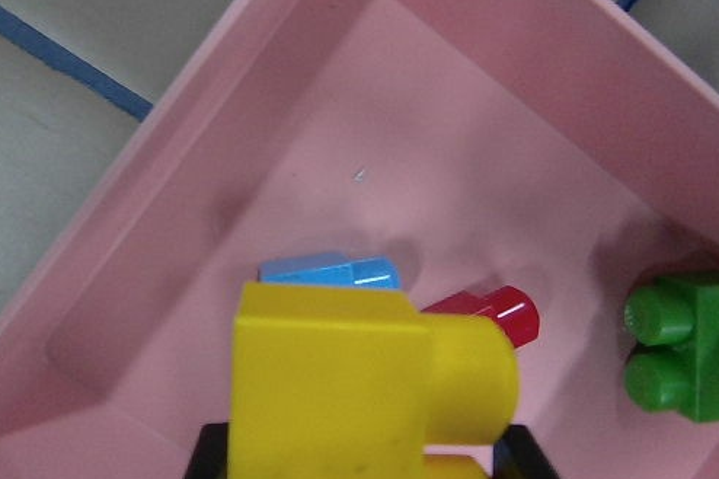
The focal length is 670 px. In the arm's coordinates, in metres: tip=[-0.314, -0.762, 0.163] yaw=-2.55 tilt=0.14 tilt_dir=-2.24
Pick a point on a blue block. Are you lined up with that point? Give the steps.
Blue block: at (323, 268)
Spot straight below the gripper: (372, 451)
Offset right in the picture ≈ 0.005 m (measured parallel to the ground, though from here the point appears left of the landing spot)
Offset up in the picture ≈ 0.025 m
Picture right, in the arm's axes = (cos(yaw), sin(yaw)) = (cos(-2.55), sin(-2.55)) = (-0.830, -0.558)
Picture up, in the arm's axes = (-sin(yaw), cos(yaw)) = (0.558, -0.830)
Move = offset right × picture right + offset up × picture up = 0.005 × (-0.830, -0.558) + 0.025 × (0.558, -0.830) = (0.010, -0.024) m
New position = tip + move = (-0.314, -0.762) + (0.010, -0.024) = (-0.304, -0.786) m
Distance to move = √(0.010² + (-0.024)²) = 0.026 m
Lined up (within 0.02 m)? 0.026 ≥ 0.02, so no
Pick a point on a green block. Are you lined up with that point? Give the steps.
Green block: at (699, 366)
Spot straight below the gripper: (372, 451)
Offset right in the picture ≈ 0.174 m
Offset up in the picture ≈ -0.026 m (measured parallel to the ground, though from here the point appears above the landing spot)
Picture right, in the arm's axes = (cos(yaw), sin(yaw)) = (cos(-2.55), sin(-2.55)) = (-0.830, -0.558)
Picture up, in the arm's axes = (-sin(yaw), cos(yaw)) = (0.558, -0.830)
Move = offset right × picture right + offset up × picture up = 0.174 × (-0.830, -0.558) + (-0.026) × (0.558, -0.830) = (-0.159, -0.076) m
New position = tip + move = (-0.314, -0.762) + (-0.159, -0.076) = (-0.473, -0.838) m
Distance to move = √((-0.159)² + (-0.076)²) = 0.176 m
Lined up (within 0.02 m)? 0.176 ≥ 0.02, so no
